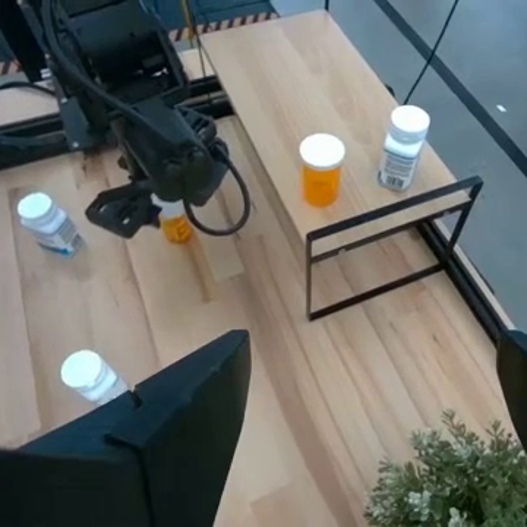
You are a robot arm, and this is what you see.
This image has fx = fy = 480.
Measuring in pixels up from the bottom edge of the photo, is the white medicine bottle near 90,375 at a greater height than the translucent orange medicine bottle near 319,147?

no

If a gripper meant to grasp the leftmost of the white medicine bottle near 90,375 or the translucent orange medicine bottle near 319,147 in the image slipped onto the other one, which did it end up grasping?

the translucent orange medicine bottle

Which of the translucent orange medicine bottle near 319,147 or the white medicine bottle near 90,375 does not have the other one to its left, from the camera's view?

the white medicine bottle

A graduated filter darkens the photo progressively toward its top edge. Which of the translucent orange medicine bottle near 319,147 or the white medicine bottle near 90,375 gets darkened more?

the translucent orange medicine bottle

